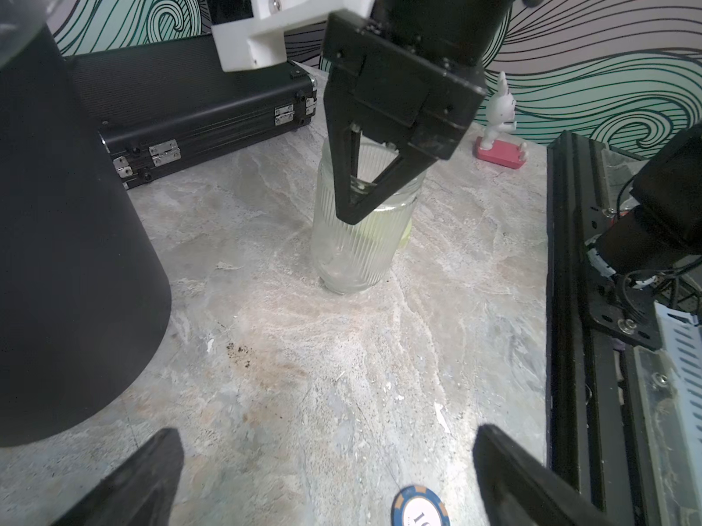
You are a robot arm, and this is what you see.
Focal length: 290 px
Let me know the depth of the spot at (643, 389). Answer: 0.291 m
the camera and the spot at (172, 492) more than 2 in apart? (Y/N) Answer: Y
